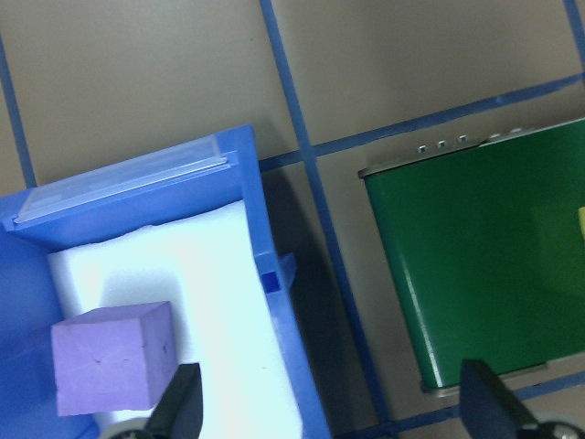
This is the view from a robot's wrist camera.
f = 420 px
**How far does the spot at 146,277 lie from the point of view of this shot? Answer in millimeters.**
Approx. 332 mm.

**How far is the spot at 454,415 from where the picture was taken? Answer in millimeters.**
Approx. 347 mm.

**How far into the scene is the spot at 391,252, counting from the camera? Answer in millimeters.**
Approx. 288 mm.

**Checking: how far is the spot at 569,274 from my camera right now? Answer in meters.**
Approx. 0.277 m.

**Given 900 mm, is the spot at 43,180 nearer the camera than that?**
Yes.

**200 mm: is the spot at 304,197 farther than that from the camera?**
Yes.

